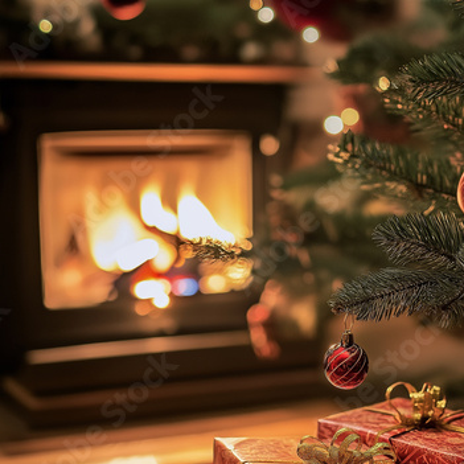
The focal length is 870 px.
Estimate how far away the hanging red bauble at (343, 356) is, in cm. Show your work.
Endpoints: (346, 330), (345, 389)
Actual span ~ 9.3 cm
Span in the image = sqrt((346 - 345)**2 + (389 - 330)**2) = 59 px
Distance = focal length * actual span / span in the image = 870 * 9.3 / 59 = 137.1 cm
